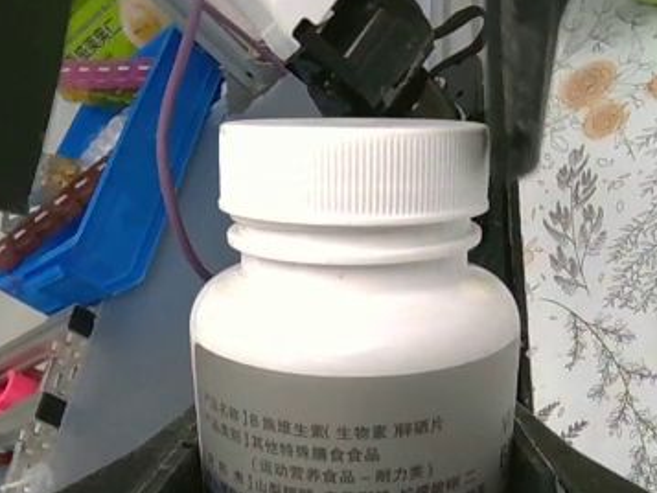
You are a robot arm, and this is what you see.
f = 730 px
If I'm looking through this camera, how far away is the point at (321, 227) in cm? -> about 9.2 cm
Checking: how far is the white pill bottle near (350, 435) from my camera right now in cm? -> about 9.1 cm
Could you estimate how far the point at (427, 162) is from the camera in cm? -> about 9.1 cm
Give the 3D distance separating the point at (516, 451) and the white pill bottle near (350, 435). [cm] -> about 3.4 cm
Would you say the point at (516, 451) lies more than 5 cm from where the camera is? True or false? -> true
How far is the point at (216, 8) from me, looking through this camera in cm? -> about 79.6 cm
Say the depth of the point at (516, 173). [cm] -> about 9.3 cm
